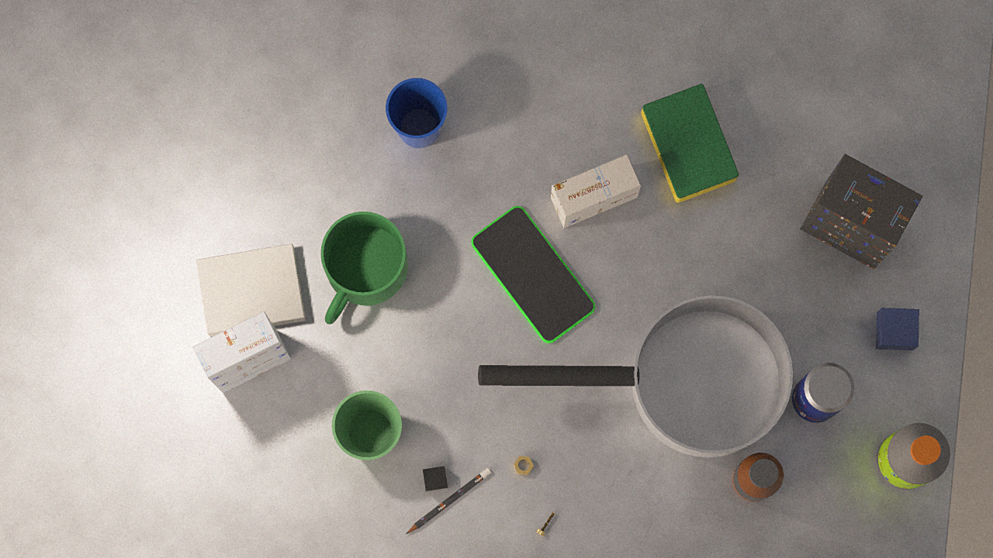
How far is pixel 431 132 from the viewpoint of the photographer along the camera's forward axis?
3039 millimetres

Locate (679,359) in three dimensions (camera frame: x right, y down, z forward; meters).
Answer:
(0.202, 0.089, 3.115)

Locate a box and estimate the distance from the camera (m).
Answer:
(250, 287), 3.100 m

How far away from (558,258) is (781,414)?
309 millimetres

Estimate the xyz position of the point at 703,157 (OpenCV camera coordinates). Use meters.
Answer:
(0.228, -0.134, 3.113)

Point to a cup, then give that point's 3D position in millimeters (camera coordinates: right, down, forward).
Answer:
(366, 425), at (-143, 161, 3105)

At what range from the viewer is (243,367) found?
9.851ft

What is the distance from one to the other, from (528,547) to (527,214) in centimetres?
36.9

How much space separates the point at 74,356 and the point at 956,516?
146.2 centimetres

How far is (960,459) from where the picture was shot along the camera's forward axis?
403.4cm

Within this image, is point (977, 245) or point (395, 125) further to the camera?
point (977, 245)

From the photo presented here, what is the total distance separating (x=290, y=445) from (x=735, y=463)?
489mm

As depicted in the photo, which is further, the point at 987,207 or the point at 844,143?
the point at 987,207

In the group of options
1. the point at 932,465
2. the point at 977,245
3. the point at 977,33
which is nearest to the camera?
the point at 932,465

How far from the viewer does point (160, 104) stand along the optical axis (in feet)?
10.360

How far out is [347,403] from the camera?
9.977 feet

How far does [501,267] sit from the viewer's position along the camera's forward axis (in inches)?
123.00

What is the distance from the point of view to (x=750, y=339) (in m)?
3.118

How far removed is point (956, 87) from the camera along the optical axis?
10.369ft
